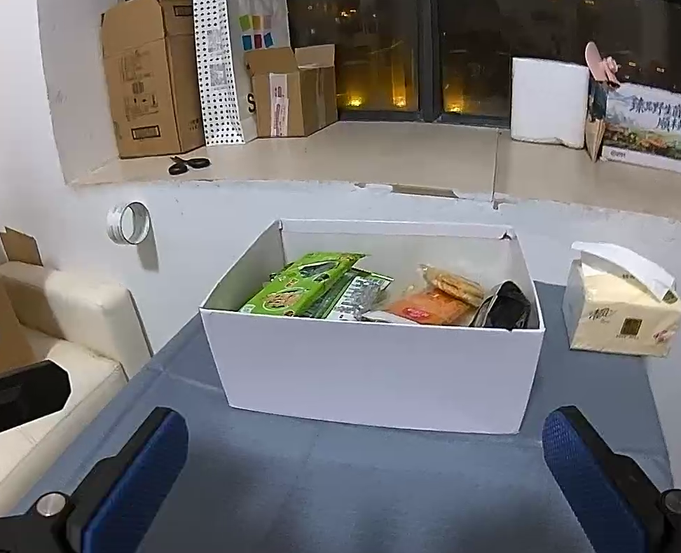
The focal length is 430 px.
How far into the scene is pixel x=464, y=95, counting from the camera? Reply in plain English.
Seen from the camera, pixel x=464, y=95 lies at a depth of 994 mm.

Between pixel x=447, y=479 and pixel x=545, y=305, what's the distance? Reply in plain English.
The estimated distance from pixel x=545, y=305 to pixel x=447, y=479 is 299 mm.

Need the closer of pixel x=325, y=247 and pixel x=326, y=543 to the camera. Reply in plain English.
Depth-wise, of pixel x=325, y=247 and pixel x=326, y=543, the nearer is pixel x=326, y=543.

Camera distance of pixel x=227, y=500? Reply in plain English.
The estimated depth of pixel x=227, y=500 from the camera is 315 mm.

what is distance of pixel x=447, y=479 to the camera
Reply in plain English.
The estimated depth of pixel x=447, y=479 from the camera is 319 mm.

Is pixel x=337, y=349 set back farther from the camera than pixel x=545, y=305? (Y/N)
N

